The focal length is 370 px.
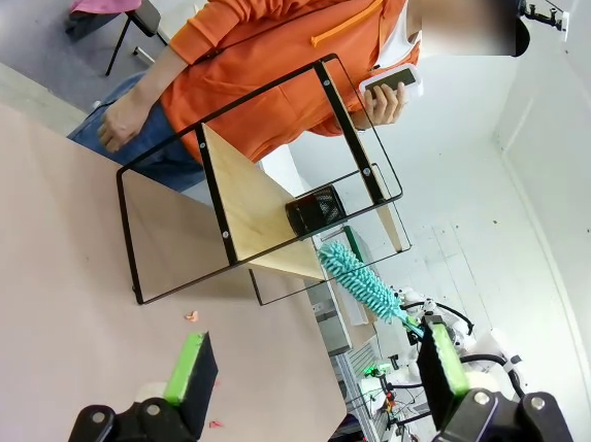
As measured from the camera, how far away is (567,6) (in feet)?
4.385

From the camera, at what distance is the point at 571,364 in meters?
2.776

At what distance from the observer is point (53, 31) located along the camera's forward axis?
1.273 metres

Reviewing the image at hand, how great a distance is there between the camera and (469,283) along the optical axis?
3.227 metres

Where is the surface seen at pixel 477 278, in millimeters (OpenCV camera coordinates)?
(1717, 538, 3213)

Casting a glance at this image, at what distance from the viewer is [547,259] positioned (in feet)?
9.909

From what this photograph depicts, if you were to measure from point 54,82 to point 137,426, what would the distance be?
1.611 m

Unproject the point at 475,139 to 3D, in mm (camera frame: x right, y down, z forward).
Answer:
(1697, -781, 3180)

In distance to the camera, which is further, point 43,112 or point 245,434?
point 43,112

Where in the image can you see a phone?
(394, 78)

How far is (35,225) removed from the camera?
0.334 metres

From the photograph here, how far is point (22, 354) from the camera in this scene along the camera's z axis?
259 mm

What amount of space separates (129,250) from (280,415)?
1.453 ft

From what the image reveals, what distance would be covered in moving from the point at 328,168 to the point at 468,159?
1.561 m

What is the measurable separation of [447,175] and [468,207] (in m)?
0.378

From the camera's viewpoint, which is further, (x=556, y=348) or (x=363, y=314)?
(x=556, y=348)

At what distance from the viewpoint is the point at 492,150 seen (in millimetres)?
3327
